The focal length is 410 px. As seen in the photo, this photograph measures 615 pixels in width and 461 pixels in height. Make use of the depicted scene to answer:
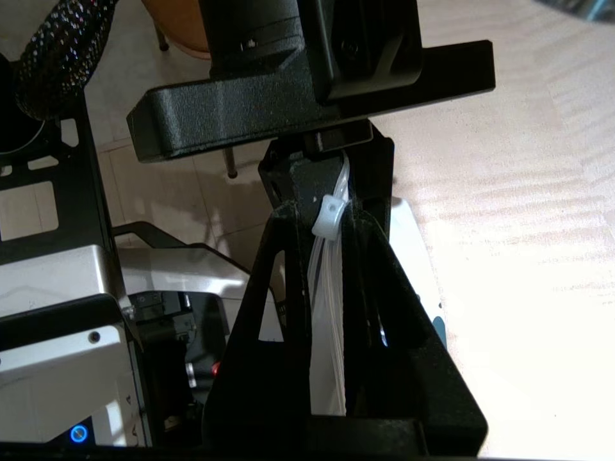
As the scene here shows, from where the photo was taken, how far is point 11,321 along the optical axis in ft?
1.345

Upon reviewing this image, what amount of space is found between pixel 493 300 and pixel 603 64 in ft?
0.576

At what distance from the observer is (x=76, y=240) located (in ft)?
1.417

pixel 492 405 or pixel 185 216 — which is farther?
pixel 185 216

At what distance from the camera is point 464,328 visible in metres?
0.246

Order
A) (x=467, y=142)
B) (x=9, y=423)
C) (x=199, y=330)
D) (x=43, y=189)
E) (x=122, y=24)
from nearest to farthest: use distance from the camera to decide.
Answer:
1. (x=9, y=423)
2. (x=467, y=142)
3. (x=43, y=189)
4. (x=199, y=330)
5. (x=122, y=24)

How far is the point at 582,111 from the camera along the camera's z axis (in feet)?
0.892

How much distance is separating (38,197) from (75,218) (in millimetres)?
57

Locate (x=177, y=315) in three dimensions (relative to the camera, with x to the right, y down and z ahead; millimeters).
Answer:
(-260, 169, 812)

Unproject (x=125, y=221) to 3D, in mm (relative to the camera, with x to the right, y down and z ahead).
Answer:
(-504, -25, 1119)

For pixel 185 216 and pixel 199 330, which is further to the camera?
pixel 185 216

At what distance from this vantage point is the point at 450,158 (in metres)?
0.268

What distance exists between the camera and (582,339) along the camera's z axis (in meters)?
0.243

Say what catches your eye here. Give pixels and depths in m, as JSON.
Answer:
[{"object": "slider clip", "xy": [329, 214], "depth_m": 0.132}]

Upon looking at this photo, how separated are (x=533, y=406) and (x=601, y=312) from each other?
6.9cm

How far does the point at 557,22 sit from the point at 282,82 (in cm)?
26.2

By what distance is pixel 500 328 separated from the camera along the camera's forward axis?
0.804 ft

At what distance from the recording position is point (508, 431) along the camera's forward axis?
0.754 ft
